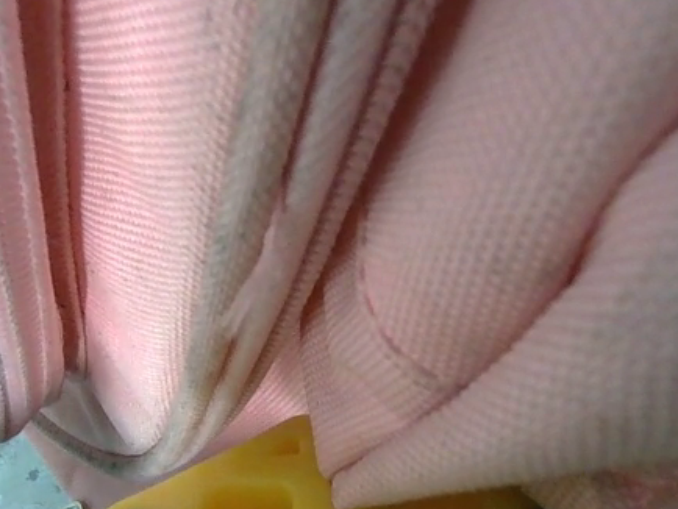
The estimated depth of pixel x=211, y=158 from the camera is 0.06 meters.
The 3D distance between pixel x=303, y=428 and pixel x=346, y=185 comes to 0.04 meters.
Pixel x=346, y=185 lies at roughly 0.06 meters from the camera.
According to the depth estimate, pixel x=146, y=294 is 0.08 meters from the camera.
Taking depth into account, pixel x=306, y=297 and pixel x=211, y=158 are 0.02 meters apart.
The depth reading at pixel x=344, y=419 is 0.07 meters.
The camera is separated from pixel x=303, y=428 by 0.09 meters.
